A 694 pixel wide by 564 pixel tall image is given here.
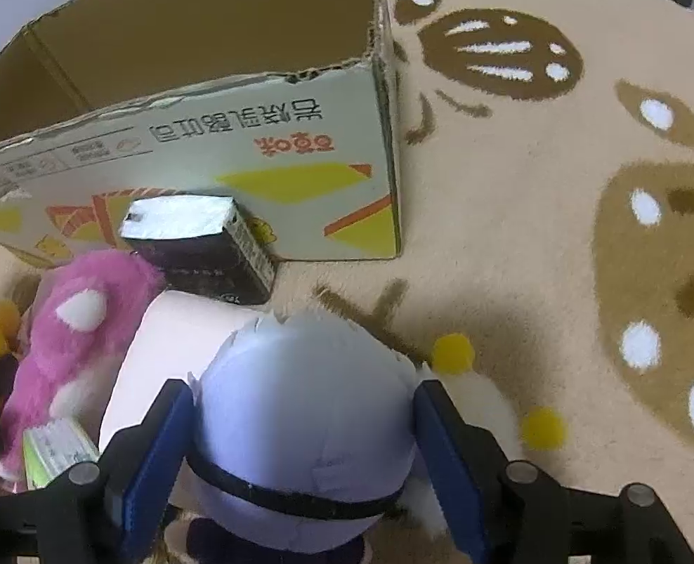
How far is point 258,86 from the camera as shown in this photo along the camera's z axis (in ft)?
0.36

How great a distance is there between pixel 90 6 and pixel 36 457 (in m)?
0.27

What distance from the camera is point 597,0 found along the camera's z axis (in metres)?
0.29

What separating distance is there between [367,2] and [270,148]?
0.483 feet

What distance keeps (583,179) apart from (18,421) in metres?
0.30

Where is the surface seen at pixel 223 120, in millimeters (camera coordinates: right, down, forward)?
(-37, -50, 123)

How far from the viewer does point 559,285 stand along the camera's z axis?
186 mm

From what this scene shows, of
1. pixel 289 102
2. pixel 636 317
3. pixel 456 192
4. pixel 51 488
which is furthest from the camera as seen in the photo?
pixel 456 192

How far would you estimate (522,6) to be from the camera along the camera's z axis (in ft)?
0.95

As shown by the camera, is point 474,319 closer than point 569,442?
No

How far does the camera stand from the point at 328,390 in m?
0.10

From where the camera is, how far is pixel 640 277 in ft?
0.59

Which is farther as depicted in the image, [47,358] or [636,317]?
[636,317]

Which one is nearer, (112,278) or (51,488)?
(51,488)

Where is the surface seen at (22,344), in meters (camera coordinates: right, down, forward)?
(-0.183, 0.037, 0.194)

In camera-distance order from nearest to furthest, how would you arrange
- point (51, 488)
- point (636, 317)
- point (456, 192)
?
point (51, 488)
point (636, 317)
point (456, 192)

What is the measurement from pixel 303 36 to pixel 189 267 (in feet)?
0.55

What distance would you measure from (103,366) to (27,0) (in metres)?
1.19

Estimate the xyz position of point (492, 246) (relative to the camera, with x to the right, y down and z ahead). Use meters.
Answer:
(0.070, -0.017, 0.200)

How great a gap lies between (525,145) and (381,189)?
12.0cm

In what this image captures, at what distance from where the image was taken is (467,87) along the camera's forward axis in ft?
0.82

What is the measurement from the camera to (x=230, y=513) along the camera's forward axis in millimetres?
106

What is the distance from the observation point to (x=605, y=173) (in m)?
0.21
